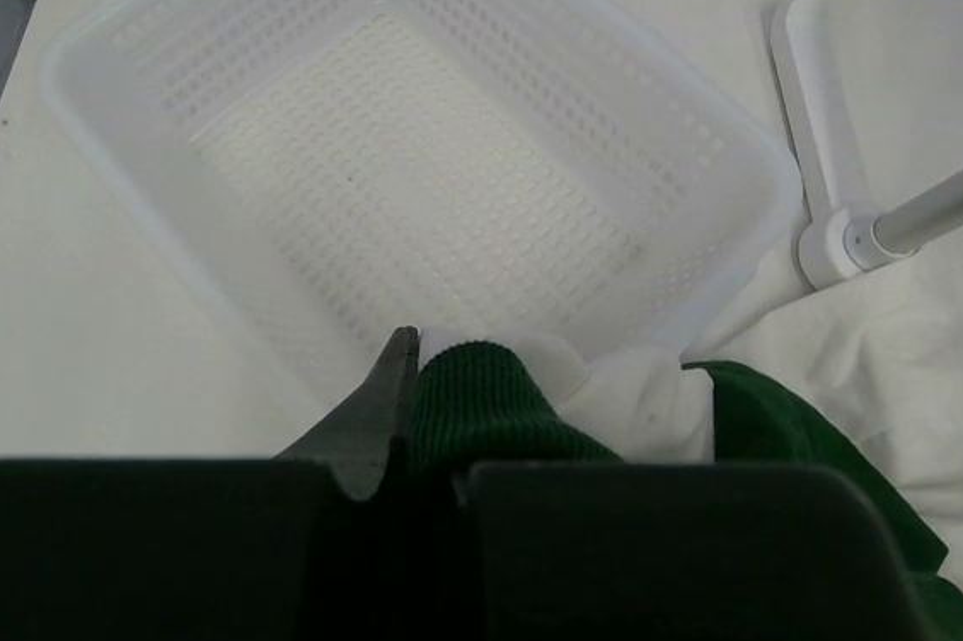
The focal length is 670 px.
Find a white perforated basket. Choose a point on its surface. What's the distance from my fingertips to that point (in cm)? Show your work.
Where the fingertips would meet: pixel (427, 350), depth: about 14.9 cm
White perforated basket: pixel (374, 120), depth: about 45.2 cm
Forward = object depth - fingertip depth = 45.2 - 14.9 = 30.3 cm
Right of the fingertips: about -4.0 cm
Down from the fingertips: about -11.7 cm
Straight-line distance = sqrt(forward^2 + right^2 + down^2) = sqrt(30.3^2 + (-4.0)^2 + (-11.7)^2) = 32.7 cm
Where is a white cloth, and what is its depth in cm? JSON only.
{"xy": [878, 350], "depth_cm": 37.4}
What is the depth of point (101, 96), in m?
0.366
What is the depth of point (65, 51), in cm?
35.6
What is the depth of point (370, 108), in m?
0.456
